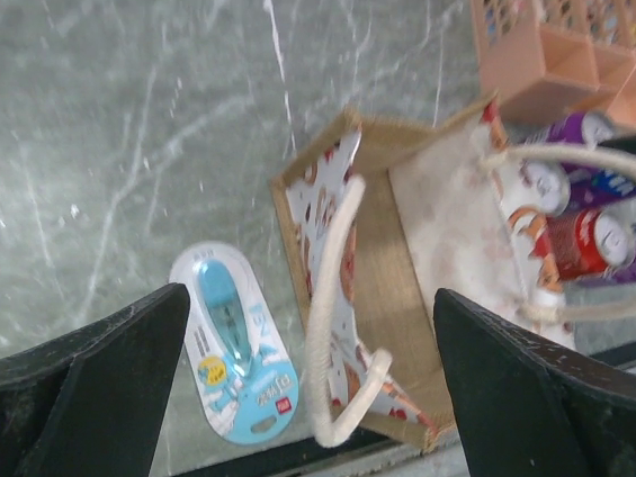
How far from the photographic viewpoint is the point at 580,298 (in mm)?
526

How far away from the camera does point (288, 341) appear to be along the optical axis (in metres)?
0.38

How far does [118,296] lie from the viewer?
33.7 centimetres

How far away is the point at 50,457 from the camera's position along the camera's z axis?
78 millimetres

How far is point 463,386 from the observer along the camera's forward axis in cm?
13.0

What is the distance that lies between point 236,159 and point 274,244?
84mm

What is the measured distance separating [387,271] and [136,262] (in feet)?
0.74

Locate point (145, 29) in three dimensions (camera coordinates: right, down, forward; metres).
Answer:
(-0.155, -0.187, 0.393)

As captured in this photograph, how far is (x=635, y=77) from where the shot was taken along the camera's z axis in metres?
0.57

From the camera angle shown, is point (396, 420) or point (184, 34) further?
point (184, 34)

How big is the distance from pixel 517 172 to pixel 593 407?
11.05 inches

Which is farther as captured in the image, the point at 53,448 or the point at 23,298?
the point at 23,298

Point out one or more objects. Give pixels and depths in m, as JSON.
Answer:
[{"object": "canvas bag", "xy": [451, 227], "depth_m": 0.376}, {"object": "blue blister pack", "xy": [235, 356], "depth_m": 0.345}]

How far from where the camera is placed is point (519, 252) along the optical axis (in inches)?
12.43

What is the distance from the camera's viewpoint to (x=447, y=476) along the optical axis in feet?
1.34

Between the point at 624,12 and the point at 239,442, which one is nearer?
the point at 239,442

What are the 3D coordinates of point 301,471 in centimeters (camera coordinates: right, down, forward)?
(-1.4, 19.3, 36.1)

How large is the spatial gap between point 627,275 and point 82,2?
0.59 m
